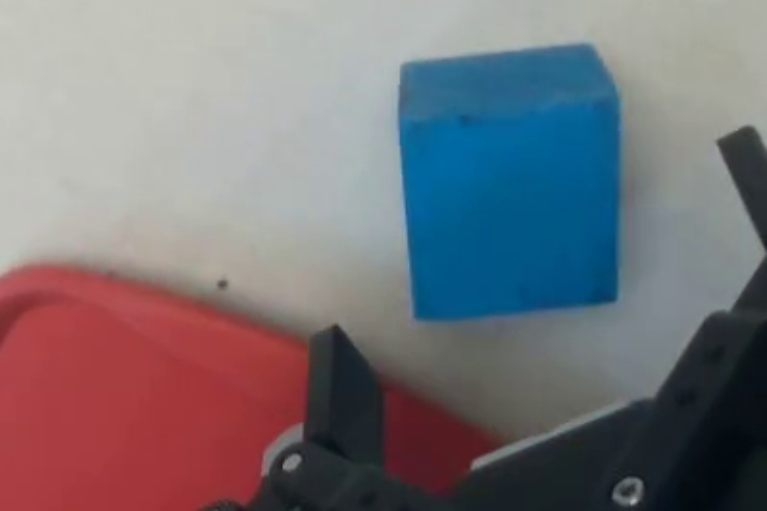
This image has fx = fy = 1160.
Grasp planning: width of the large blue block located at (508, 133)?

The real width of the large blue block located at (508, 133) is roughly 5 centimetres.

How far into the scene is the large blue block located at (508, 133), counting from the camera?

From where the picture was taken, the large blue block located at (508, 133) is about 25 centimetres away.

